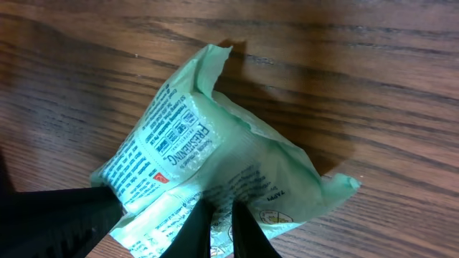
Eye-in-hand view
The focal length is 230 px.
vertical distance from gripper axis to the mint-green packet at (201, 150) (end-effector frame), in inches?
1.2 inches up.

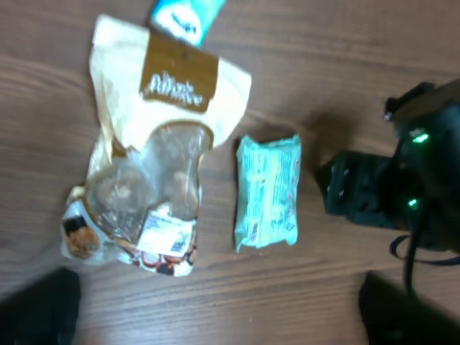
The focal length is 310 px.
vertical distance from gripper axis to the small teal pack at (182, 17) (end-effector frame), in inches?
3.0 inches up.

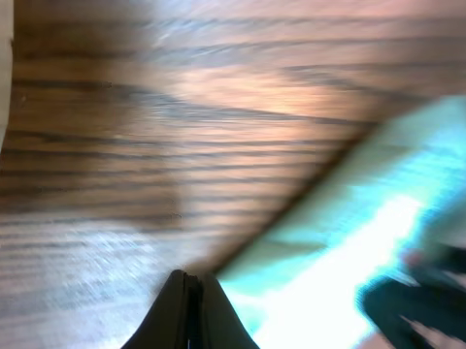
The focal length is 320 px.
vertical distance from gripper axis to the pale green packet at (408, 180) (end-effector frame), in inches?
0.9 inches up.

